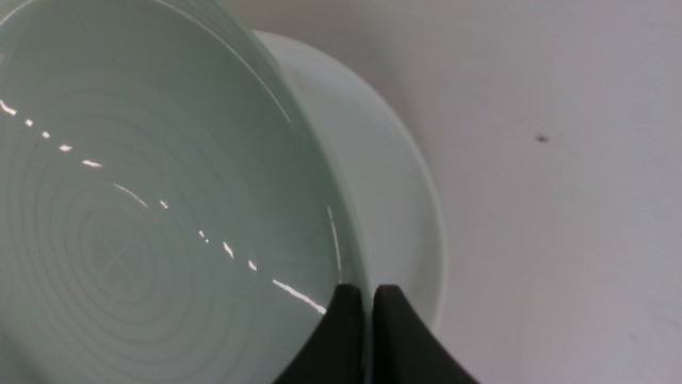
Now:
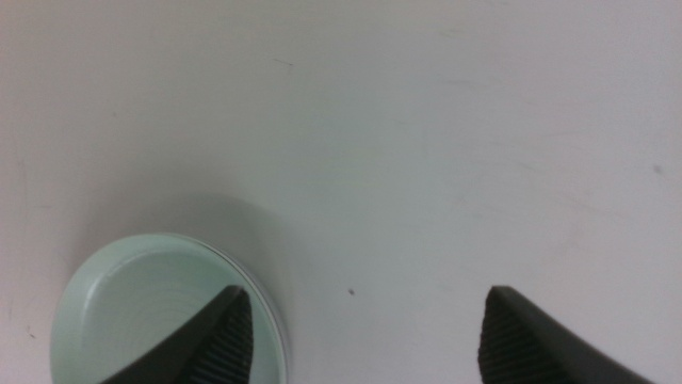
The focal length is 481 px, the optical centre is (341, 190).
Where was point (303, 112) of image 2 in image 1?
out of view
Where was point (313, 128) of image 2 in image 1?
out of view
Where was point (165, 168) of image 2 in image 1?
out of view
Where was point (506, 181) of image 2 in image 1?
out of view
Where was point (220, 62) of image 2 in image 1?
out of view
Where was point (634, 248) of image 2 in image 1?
out of view
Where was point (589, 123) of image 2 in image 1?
out of view
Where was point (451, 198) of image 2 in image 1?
out of view
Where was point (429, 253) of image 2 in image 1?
out of view
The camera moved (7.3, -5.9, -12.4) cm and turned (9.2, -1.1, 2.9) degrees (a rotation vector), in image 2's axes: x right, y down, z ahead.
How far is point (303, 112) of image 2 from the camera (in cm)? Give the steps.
Match in image 1: out of view, so can't triangulate
Depth by eye ≈ 33.4 cm
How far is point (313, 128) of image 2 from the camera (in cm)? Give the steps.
Match in image 1: out of view, so can't triangulate
Depth by eye ≈ 33.2 cm
